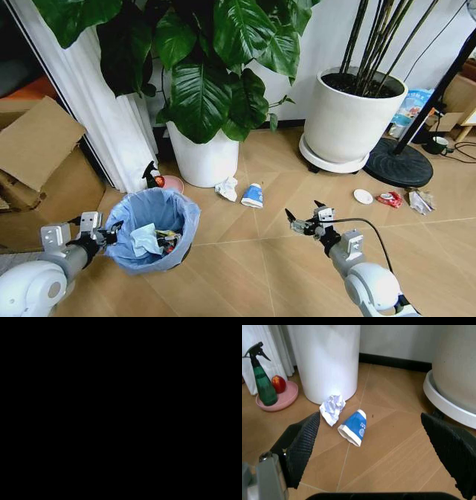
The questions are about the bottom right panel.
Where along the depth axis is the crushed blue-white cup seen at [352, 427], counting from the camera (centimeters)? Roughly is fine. Looks like 51 cm.
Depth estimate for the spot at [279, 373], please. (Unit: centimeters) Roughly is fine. The camera is 73 cm from the spot at [279, 373].
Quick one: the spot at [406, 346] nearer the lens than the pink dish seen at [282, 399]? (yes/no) No
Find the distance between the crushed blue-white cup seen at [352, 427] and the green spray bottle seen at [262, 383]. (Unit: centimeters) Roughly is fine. Looks like 49 cm.
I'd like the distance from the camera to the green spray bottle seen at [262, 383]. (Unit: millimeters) Its depth is about 585 mm.
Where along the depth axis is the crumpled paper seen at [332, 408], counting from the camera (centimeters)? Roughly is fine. The camera is 58 cm from the crumpled paper seen at [332, 408].
